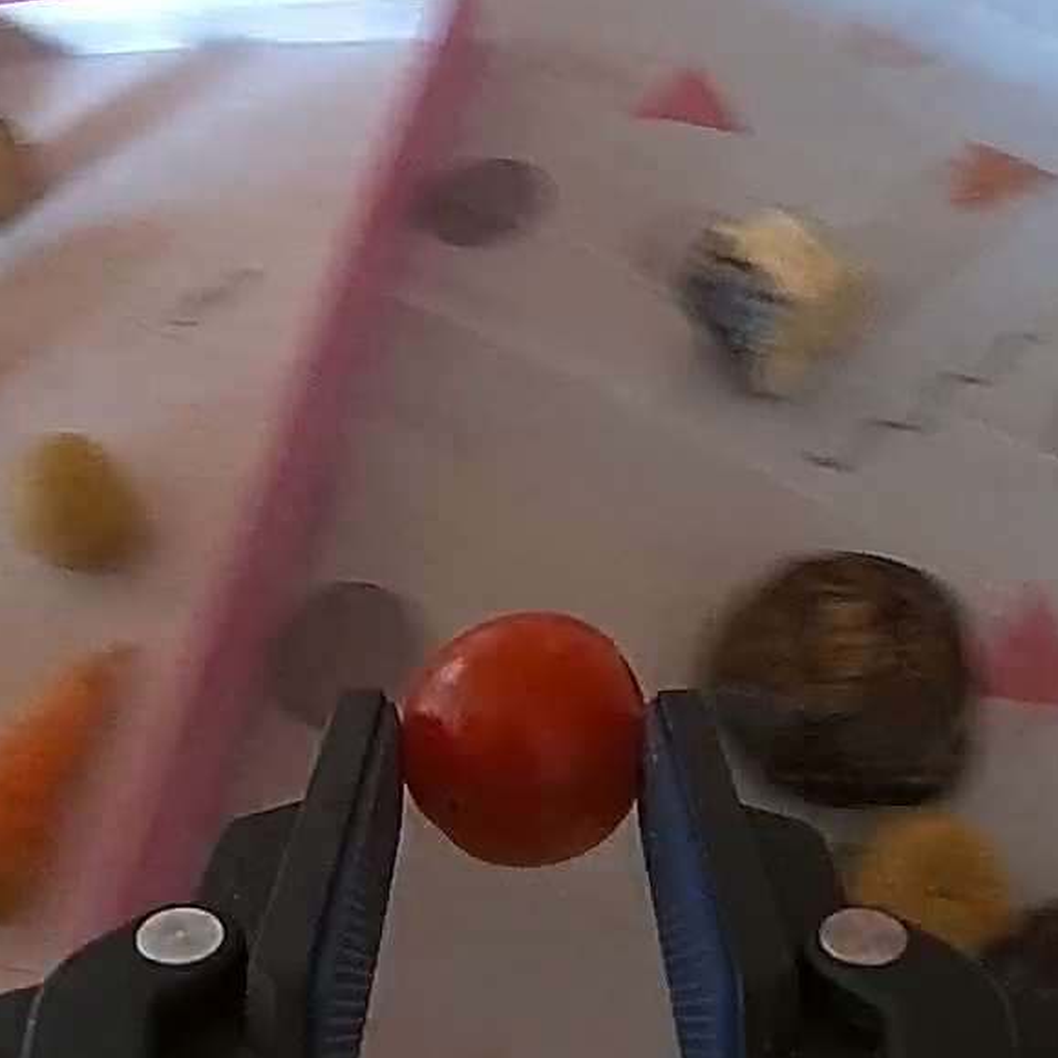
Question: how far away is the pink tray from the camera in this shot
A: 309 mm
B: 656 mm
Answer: A: 309 mm

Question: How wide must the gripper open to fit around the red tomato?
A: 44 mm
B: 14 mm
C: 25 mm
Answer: C: 25 mm

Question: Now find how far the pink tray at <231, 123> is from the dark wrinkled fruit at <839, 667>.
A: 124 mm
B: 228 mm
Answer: B: 228 mm

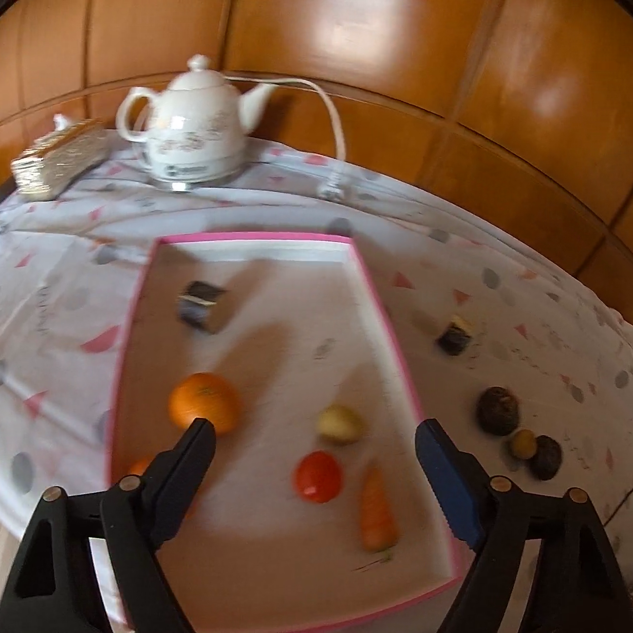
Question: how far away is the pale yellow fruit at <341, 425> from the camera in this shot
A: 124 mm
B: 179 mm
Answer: B: 179 mm

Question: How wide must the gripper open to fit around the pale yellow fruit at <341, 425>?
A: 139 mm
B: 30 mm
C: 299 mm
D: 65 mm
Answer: B: 30 mm

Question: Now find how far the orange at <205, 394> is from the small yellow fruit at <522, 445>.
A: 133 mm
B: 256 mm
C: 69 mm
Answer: B: 256 mm

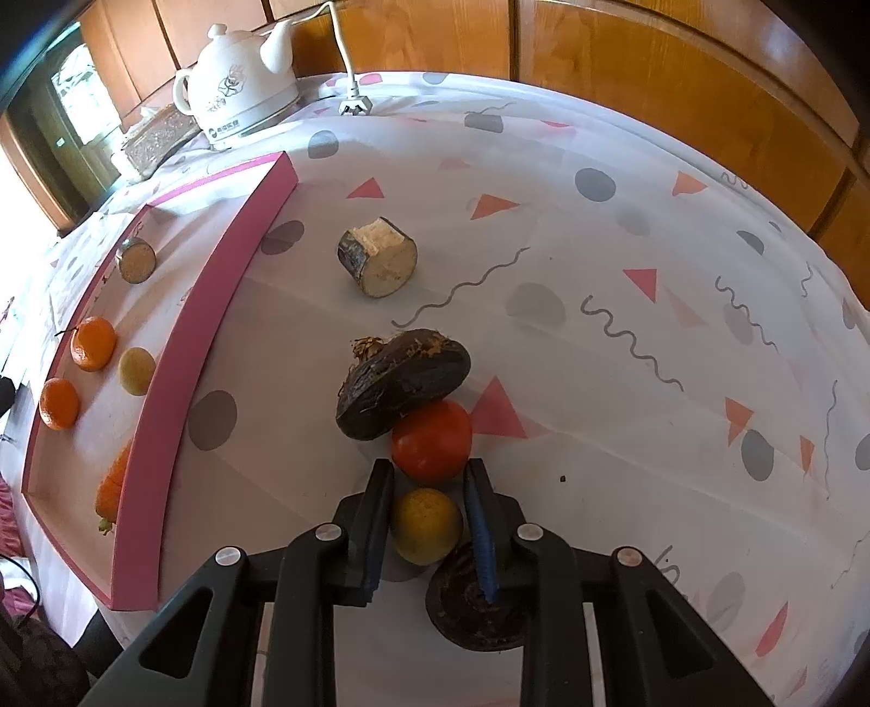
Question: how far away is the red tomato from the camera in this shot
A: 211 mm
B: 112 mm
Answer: B: 112 mm

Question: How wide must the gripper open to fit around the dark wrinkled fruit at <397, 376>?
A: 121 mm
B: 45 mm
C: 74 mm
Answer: B: 45 mm

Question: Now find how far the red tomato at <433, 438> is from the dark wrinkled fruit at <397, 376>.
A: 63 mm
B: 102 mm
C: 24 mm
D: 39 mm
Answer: C: 24 mm

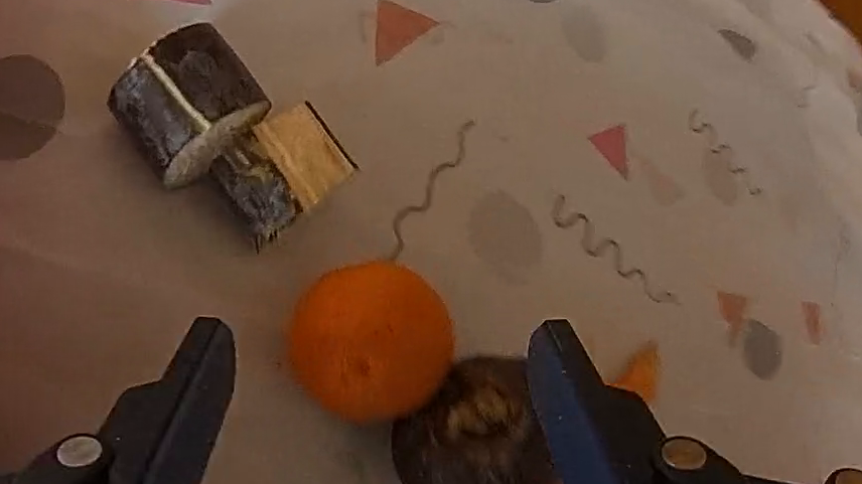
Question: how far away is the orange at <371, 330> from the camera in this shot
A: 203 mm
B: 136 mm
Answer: B: 136 mm

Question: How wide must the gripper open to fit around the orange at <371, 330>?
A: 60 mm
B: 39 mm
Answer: B: 39 mm

